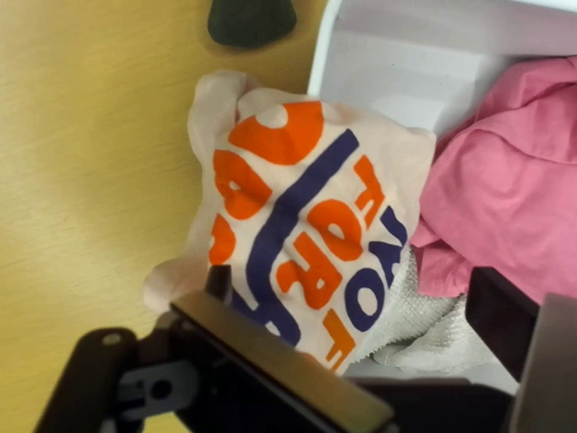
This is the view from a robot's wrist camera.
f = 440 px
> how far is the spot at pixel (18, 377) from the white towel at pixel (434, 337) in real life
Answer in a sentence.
The 3D distance between the white towel at pixel (434, 337) and the spot at pixel (18, 377) comes to 420 millimeters.
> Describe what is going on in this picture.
A gripper is over a pale cloth printed with orange and navy lettering, which lies at the edge of a white bin on a yellowish wood-look surface. The bin also holds a pink cloth and a whitish textured cloth. A small dark object sits on the surface near the top.
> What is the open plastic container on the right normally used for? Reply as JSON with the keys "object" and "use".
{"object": "plastic bin", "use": "holding and storing items"}
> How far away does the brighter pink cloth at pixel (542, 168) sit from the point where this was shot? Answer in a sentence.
The brighter pink cloth at pixel (542, 168) has a depth from the camera of 340 millimeters.
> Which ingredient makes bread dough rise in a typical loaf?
Yeast
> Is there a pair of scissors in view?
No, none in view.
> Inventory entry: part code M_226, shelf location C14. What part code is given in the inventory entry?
M_226
